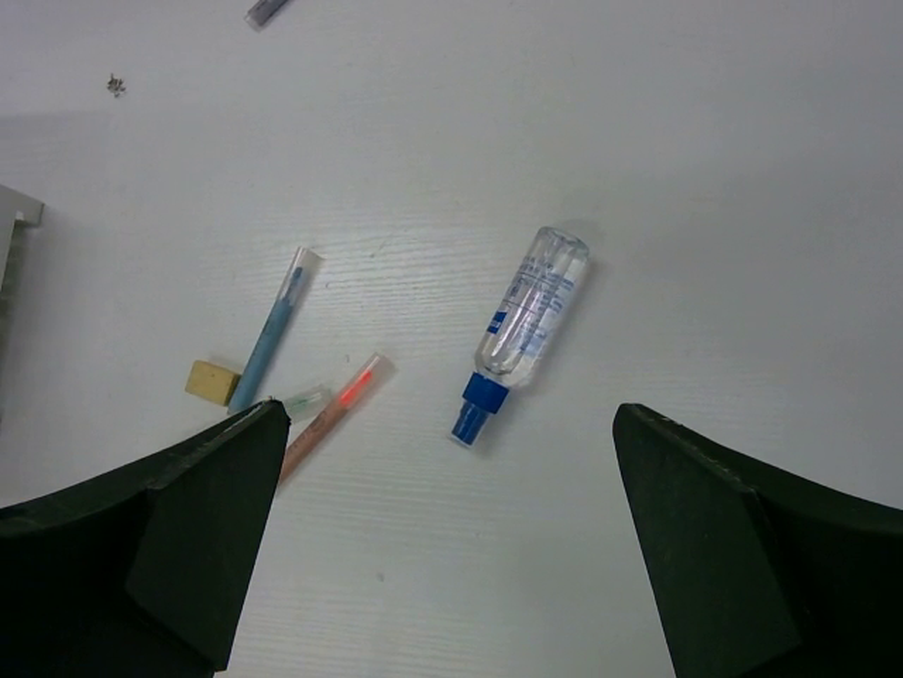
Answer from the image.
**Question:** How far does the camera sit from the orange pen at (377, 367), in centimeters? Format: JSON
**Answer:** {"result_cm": 34.4}

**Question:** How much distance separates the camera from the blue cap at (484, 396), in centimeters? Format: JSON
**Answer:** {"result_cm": 30.3}

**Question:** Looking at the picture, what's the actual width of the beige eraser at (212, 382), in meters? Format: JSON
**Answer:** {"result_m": 0.023}

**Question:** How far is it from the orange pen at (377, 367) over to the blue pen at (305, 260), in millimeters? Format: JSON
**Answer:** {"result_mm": 90}

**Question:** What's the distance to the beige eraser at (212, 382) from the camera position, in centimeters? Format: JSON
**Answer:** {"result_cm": 36.0}

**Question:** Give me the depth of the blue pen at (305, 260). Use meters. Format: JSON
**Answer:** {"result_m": 0.368}

